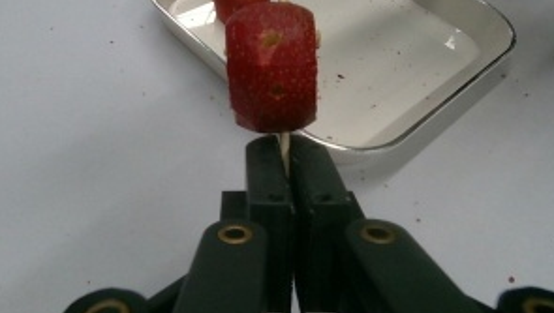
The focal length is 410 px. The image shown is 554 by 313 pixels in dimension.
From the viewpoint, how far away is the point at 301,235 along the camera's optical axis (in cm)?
7.8

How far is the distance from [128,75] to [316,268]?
0.144 meters

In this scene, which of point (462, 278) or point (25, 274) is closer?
point (25, 274)

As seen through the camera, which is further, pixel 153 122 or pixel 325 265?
pixel 153 122

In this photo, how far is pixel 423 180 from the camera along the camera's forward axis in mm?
174

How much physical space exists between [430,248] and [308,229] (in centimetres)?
9.8

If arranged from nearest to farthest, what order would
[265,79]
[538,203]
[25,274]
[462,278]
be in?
[265,79] < [25,274] < [462,278] < [538,203]

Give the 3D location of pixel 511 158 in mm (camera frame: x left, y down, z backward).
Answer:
(-103, 1, -190)

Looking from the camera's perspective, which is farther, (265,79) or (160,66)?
(160,66)

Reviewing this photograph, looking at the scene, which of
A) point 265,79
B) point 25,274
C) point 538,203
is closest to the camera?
point 265,79

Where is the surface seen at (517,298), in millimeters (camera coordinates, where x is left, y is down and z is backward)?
(-33, 20, -61)

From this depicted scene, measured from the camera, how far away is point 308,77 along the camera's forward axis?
3.03 inches

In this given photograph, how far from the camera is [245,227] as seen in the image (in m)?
0.071

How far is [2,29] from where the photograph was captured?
18.7cm

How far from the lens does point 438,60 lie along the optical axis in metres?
0.220

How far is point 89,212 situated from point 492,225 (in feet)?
0.503

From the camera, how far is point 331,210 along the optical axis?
73 mm

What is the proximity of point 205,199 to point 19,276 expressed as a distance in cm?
6.6

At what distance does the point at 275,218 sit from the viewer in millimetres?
75

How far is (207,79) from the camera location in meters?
0.188

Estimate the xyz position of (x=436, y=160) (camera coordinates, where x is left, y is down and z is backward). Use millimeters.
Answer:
(-68, 1, -182)

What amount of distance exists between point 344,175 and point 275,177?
0.301ft

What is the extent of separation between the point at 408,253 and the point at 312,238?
0.016 m
